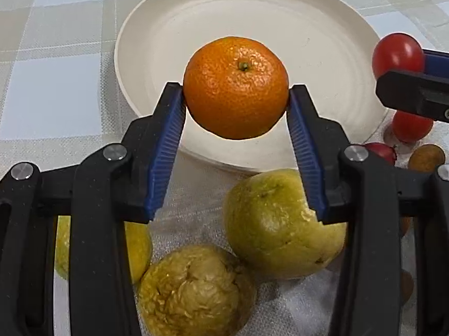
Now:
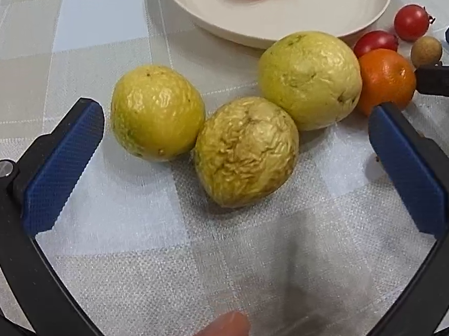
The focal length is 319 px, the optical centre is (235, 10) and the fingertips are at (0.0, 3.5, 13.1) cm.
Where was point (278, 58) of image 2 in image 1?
[247, 211]
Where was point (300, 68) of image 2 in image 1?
[273, 230]
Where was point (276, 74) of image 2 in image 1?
[244, 231]
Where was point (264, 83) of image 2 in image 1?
[228, 231]
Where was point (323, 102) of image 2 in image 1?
[297, 265]
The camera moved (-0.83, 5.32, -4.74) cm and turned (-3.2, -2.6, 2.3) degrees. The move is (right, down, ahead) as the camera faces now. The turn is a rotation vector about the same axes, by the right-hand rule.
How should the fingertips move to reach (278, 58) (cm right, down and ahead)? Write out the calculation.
Match in image 1: (247, 211)
Lens distortion: too large to triangulate
Depth ≈ 15.9 cm
Right of the camera = (x - centre x) · depth / focal length = (278 - 235) · 15.9 / 319 = 2.1 cm
Down from the camera = (y - centre y) · depth / focal length = (58 - 10) · 15.9 / 319 = 2.4 cm
Offset = (right, down, depth) - fingertips = (2.1, 2.4, 15.9) - (0.0, 3.5, 13.1) = (2.1, -1.1, 2.8) cm
Between the fingers? no
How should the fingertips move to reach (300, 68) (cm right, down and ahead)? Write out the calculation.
Match in image 1: (273, 230)
Lens distortion: too large to triangulate
Depth ≈ 14.8 cm
Right of the camera = (x - centre x) · depth / focal length = (300 - 235) · 14.8 / 319 = 3.0 cm
Down from the camera = (y - centre y) · depth / focal length = (68 - 10) · 14.8 / 319 = 2.7 cm
Offset = (right, down, depth) - fingertips = (3.0, 2.7, 14.8) - (0.0, 3.5, 13.1) = (3.0, -0.8, 1.7) cm
Between the fingers? no
